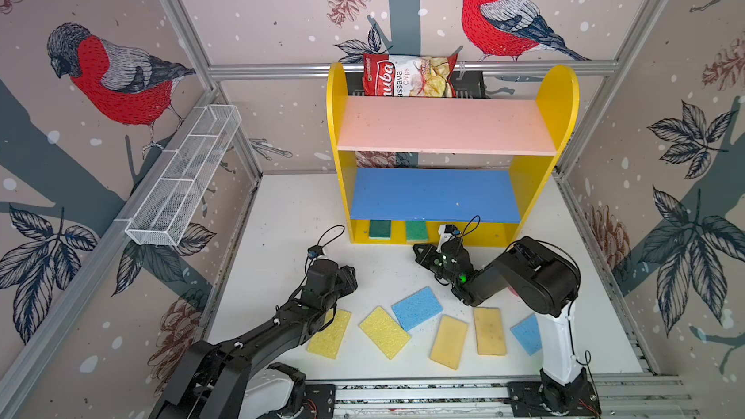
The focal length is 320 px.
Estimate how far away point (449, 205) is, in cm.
94.8
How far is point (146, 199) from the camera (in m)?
0.685
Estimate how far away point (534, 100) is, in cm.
84.1
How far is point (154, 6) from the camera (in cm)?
77.5
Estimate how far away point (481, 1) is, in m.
0.843
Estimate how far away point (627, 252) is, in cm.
93.7
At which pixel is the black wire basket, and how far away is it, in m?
(465, 84), 0.928 m
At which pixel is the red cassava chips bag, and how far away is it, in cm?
(386, 75), 87.6 cm
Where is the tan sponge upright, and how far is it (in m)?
(489, 334), 0.837 m
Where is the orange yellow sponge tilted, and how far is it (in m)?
(447, 349), 0.816 m
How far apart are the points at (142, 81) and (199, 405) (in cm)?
70.5
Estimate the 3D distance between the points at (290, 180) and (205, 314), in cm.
52.5
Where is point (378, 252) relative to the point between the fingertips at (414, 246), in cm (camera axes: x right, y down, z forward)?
-11.2, 1.9, 0.8
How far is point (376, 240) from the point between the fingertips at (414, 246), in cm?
12.3
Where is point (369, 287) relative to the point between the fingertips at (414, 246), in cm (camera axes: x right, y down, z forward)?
-13.5, 10.7, -6.7
